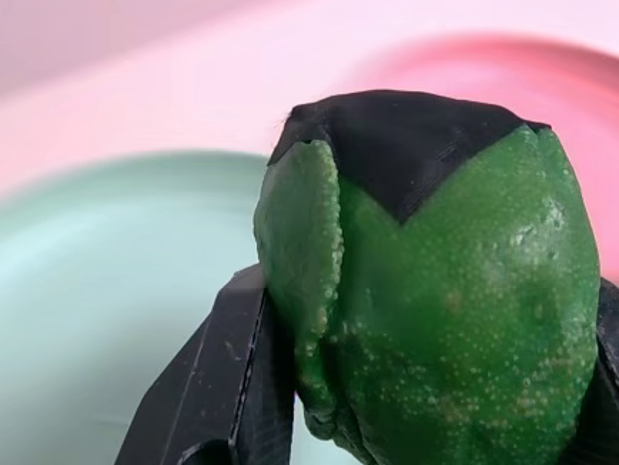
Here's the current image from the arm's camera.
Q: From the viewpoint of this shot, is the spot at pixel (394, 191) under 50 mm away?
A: no
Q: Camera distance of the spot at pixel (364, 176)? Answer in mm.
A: 69 mm
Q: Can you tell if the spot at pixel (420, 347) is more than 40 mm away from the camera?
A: yes
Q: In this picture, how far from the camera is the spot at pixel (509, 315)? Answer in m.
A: 0.061 m
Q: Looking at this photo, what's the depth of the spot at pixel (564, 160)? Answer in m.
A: 0.072 m
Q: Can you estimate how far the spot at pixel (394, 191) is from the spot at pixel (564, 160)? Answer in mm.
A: 25 mm
